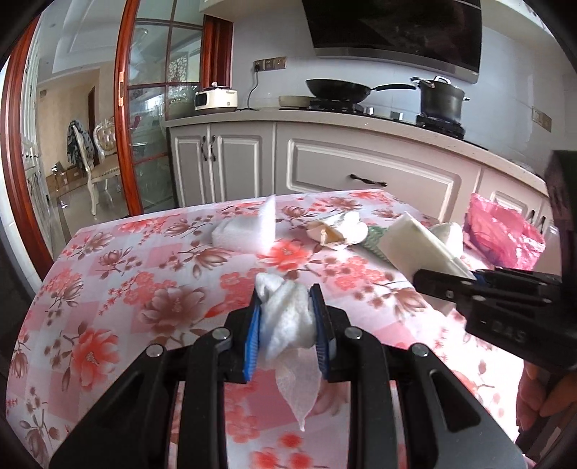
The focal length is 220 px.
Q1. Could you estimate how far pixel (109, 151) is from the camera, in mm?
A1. Looks like 2357 mm.

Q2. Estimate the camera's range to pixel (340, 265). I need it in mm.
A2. Somewhere near 289 mm.

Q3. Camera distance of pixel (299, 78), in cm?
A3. Around 111.5 cm.

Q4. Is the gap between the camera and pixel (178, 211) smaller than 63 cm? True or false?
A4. true

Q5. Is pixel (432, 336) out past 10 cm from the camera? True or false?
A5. true

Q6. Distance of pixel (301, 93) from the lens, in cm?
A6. About 116.1 cm.

